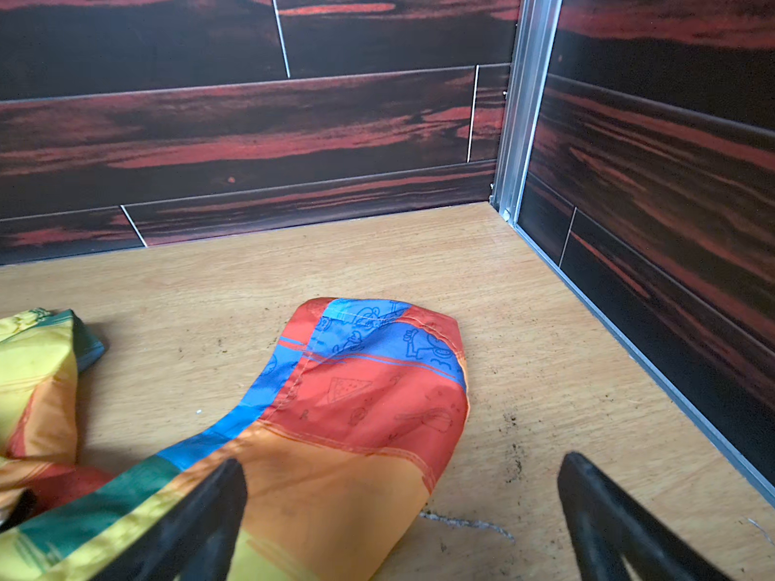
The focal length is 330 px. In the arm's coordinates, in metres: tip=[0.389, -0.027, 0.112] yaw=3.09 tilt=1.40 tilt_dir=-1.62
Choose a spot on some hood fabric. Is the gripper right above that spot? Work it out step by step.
Hood fabric: at (366, 392)
Going straight down, the gripper lands: below the picture
Gap right in the picture ~ -0.019 m
Gap up in the picture ~ 0.085 m
Picture right, in the arm's axes = (cos(yaw), sin(yaw)) = (cos(3.09), sin(3.09)) = (-0.999, 0.052)
Picture up, in the arm's axes = (-sin(yaw), cos(yaw)) = (-0.052, -0.999)
Move = gap right * picture right + gap up * picture up = -0.019 * (-0.999, 0.052) + 0.085 * (-0.052, -0.999) = (0.015, -0.086) m
Goal = tip + move = (0.389, -0.027) + (0.015, -0.086) = (0.404, -0.113) m
Length of the move = sqrt(0.015**2 + (-0.086)**2) = 0.087 m
Lined up (within 0.02 m)? 0.087 >= 0.02, so no
